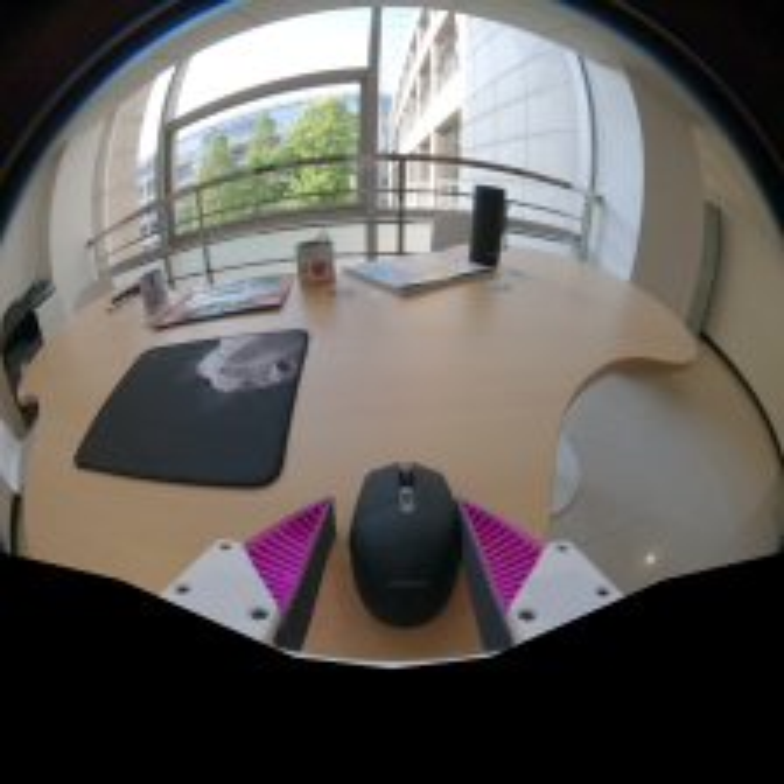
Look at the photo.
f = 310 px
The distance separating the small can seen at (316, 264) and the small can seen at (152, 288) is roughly 44 centimeters.
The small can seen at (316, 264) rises 8 centimeters from the table.
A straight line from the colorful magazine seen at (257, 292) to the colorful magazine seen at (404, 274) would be 29 centimeters long.
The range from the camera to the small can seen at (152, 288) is 52 centimeters.
